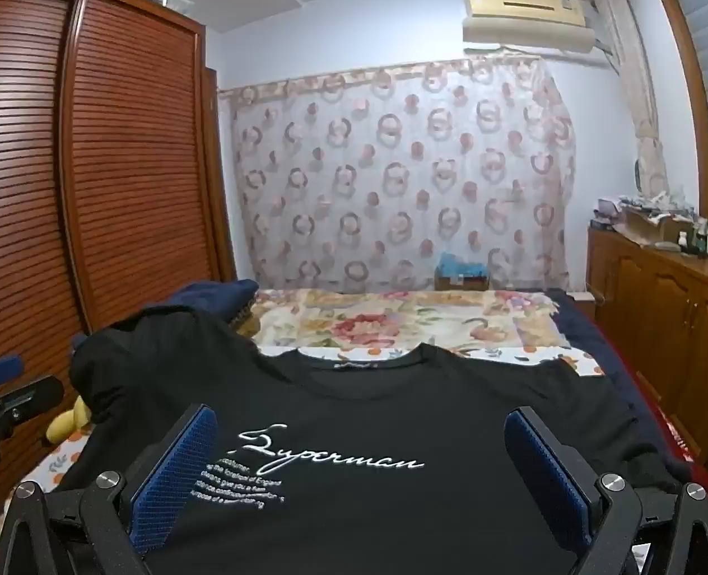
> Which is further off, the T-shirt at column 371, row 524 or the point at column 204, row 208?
point at column 204, row 208
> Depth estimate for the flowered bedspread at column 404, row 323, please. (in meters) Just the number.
1.296
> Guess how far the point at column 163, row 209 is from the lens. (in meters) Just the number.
1.120
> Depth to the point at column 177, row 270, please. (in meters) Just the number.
1.197
